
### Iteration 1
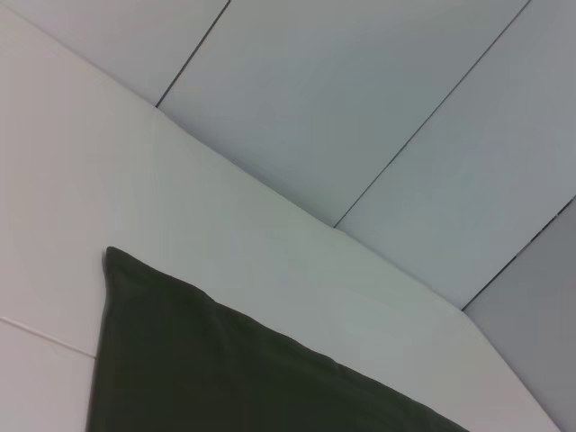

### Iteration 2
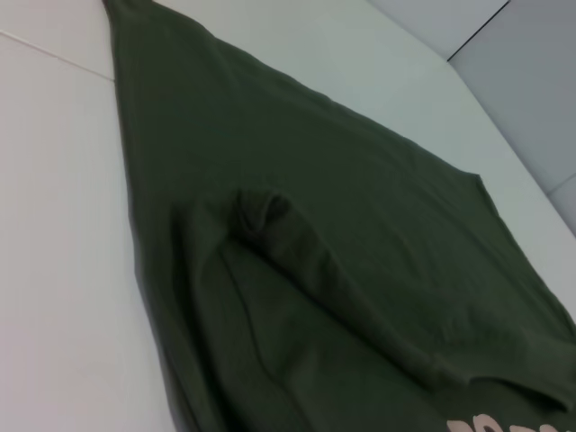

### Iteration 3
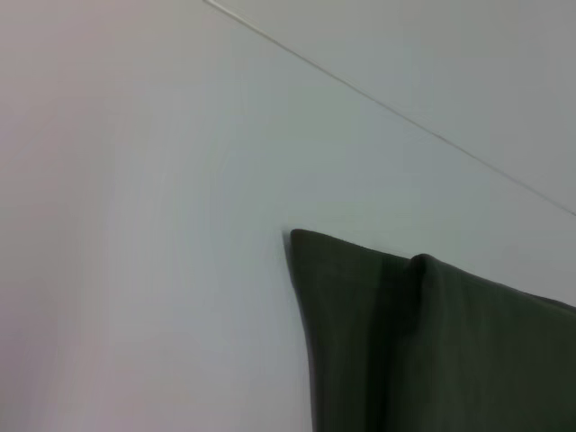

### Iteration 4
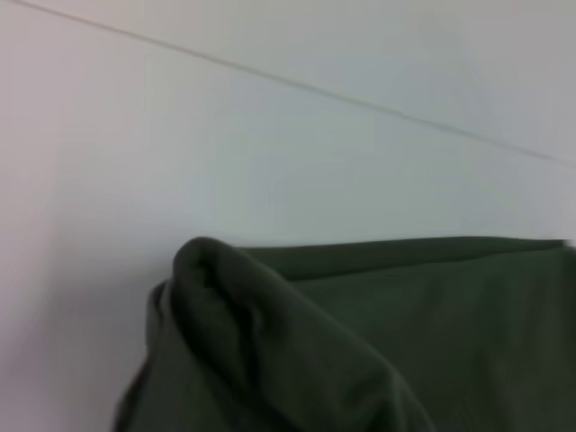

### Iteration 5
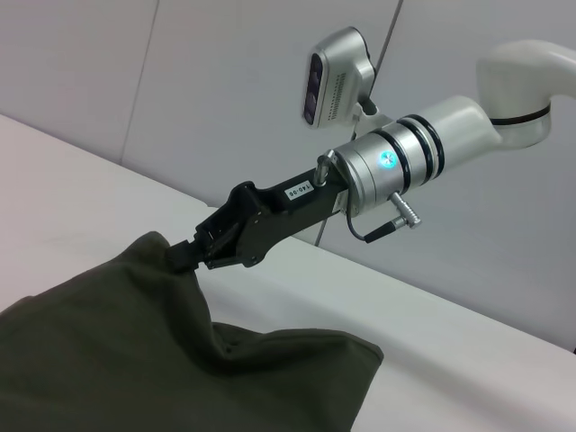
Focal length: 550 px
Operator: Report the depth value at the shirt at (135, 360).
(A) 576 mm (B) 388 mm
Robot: (B)
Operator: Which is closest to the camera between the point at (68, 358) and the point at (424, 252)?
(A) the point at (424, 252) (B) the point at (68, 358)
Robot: (B)
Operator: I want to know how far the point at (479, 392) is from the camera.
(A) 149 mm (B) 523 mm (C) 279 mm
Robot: (B)
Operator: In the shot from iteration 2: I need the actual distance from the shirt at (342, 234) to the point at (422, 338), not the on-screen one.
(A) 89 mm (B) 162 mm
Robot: (A)
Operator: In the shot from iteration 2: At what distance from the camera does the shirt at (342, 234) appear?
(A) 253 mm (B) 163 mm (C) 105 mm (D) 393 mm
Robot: (D)
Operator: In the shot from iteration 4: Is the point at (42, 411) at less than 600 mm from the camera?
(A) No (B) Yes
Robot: (B)
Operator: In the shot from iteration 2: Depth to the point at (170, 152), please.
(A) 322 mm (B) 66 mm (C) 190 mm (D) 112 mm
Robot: (A)
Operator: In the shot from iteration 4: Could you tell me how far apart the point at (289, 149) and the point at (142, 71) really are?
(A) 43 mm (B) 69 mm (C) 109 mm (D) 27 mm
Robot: (C)
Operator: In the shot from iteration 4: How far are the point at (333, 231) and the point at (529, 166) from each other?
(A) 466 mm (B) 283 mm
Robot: (B)
